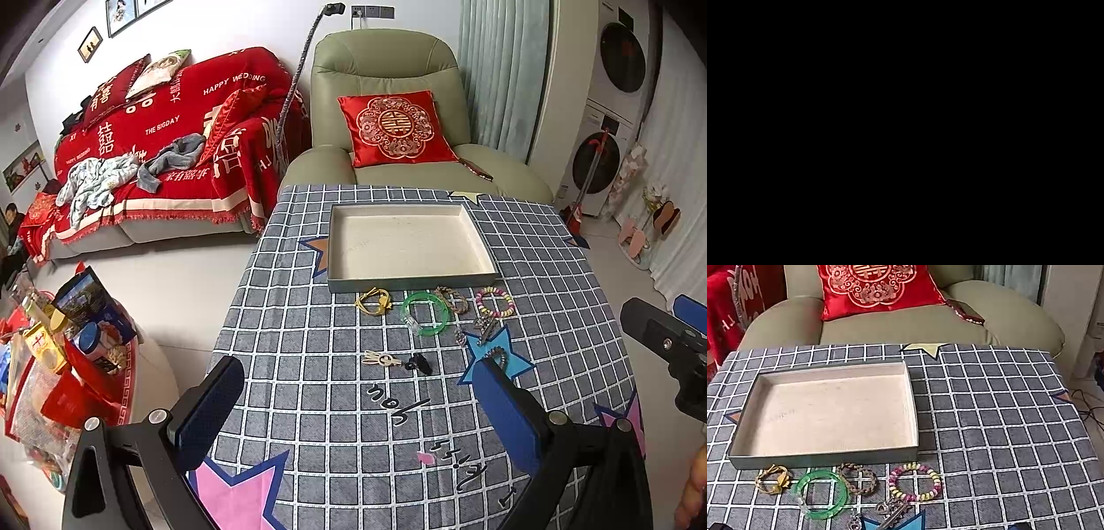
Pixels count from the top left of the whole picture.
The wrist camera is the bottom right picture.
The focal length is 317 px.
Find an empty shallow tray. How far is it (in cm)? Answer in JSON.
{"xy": [826, 457], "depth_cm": 45.5}
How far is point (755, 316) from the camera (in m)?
1.265
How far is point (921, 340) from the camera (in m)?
0.834
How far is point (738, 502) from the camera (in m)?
0.440
